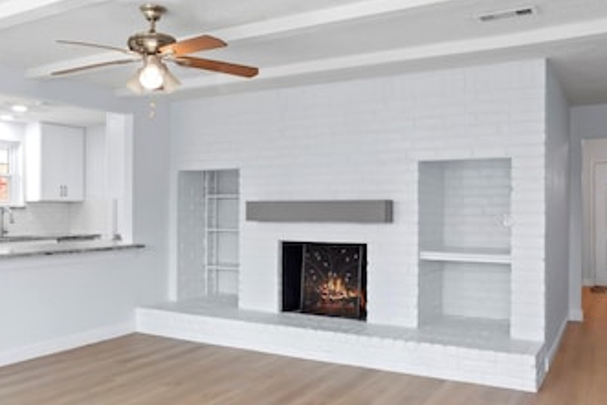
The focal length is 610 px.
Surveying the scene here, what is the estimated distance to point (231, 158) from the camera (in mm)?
6213

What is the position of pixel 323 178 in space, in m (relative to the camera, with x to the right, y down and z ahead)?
(0.18, -0.21, 5.70)

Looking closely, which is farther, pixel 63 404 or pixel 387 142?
pixel 387 142

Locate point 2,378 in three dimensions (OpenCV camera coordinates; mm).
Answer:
(-2222, 1301, 4288)

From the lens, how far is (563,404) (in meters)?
3.93

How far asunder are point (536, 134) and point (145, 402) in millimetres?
3475

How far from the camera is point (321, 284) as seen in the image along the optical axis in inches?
234

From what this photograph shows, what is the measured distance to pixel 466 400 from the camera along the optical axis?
3959mm

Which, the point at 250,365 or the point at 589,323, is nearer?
the point at 250,365

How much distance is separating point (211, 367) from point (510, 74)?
330 cm

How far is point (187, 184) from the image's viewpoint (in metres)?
6.67

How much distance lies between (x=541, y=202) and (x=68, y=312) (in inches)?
161

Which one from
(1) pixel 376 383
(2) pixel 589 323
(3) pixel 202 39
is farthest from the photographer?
(2) pixel 589 323

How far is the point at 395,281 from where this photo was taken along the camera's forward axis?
5327mm

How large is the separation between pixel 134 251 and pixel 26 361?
161cm

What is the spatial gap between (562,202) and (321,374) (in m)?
3.16

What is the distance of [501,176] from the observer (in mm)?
5632

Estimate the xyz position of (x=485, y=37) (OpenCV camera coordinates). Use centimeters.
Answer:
(127, -115, 442)

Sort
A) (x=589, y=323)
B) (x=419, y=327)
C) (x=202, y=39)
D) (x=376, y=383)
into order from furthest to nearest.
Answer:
(x=589, y=323)
(x=419, y=327)
(x=376, y=383)
(x=202, y=39)

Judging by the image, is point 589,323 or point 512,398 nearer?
point 512,398

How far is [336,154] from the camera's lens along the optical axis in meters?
5.65

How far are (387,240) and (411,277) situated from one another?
0.38 metres

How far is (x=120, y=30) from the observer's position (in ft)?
13.6
